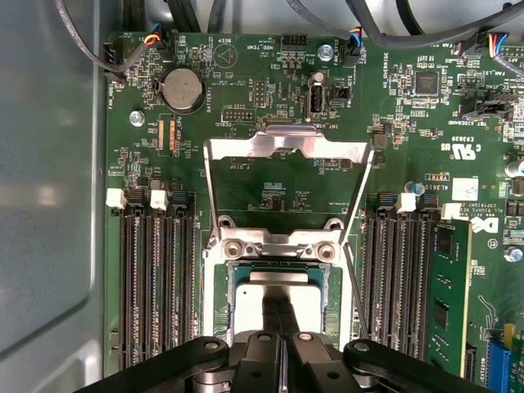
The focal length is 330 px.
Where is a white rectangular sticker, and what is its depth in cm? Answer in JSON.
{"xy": [466, 188], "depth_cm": 16.8}
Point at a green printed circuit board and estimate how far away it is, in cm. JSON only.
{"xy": [270, 82], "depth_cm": 16.7}
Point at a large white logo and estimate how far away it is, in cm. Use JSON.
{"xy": [483, 223], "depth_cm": 16.9}
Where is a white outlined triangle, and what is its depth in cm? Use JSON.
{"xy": [227, 55], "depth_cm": 16.6}
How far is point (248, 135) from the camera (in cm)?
16.8
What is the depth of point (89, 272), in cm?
16.2
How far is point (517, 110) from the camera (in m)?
0.166
